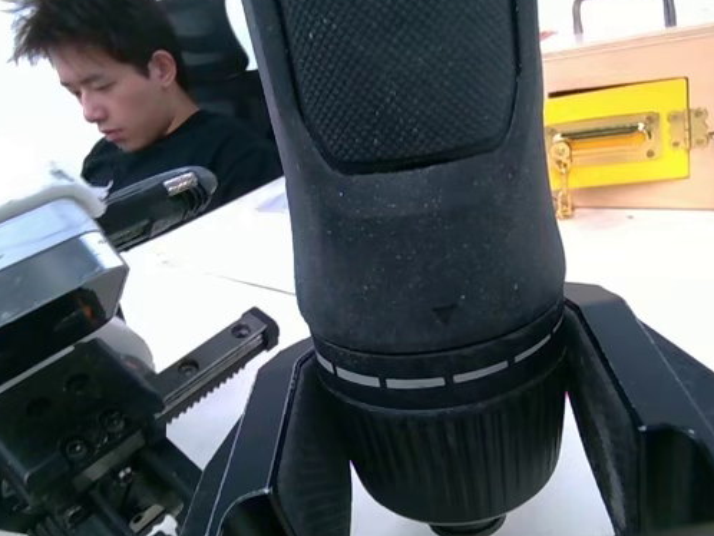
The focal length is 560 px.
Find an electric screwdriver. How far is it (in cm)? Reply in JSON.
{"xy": [400, 70], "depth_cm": 6.0}
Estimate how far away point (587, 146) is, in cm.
37.2
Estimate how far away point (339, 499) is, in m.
0.077
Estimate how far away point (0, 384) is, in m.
0.119
